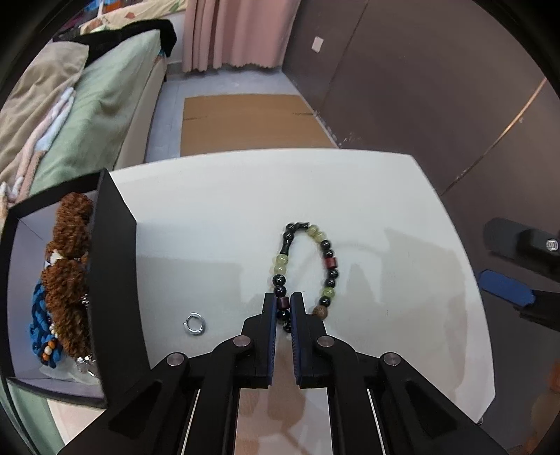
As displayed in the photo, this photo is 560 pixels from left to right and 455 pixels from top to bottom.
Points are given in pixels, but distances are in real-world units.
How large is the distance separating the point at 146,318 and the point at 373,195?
209 mm

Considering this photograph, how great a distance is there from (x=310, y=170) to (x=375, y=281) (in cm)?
10.9

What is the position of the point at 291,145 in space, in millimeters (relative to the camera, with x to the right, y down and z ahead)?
(42, -414, 845)

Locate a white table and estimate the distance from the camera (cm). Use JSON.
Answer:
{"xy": [228, 209], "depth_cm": 15.1}

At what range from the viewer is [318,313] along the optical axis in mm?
130

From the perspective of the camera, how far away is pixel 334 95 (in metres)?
0.816

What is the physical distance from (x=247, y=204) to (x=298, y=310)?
3.45 inches

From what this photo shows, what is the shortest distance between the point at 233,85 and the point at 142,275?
1.310 m

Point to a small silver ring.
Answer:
[194, 324]

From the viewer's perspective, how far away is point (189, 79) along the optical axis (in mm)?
980

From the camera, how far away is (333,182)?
0.183 metres

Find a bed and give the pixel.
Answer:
(104, 104)

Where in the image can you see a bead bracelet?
(329, 263)

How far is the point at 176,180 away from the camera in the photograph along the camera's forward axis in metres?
0.152

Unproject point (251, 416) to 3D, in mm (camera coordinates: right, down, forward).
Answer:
(-18, 103, 97)

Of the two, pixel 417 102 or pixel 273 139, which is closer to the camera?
pixel 417 102

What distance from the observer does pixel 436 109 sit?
0.408 metres

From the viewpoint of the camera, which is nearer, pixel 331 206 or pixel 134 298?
pixel 134 298

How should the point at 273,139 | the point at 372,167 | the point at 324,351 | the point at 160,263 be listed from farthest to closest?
the point at 273,139 → the point at 372,167 → the point at 160,263 → the point at 324,351

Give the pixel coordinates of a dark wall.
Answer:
(437, 87)

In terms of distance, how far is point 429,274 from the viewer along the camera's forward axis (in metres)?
0.165

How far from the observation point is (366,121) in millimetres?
695
